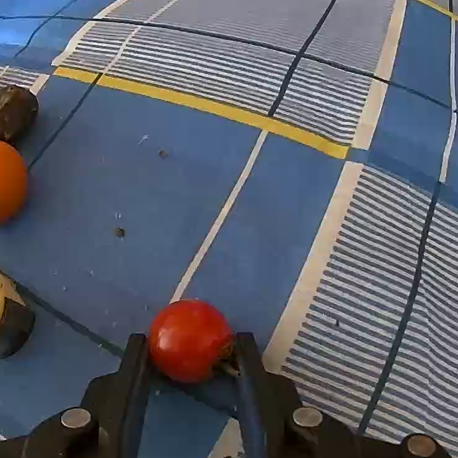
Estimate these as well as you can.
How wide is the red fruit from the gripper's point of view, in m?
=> 0.022
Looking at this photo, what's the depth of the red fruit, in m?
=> 0.107
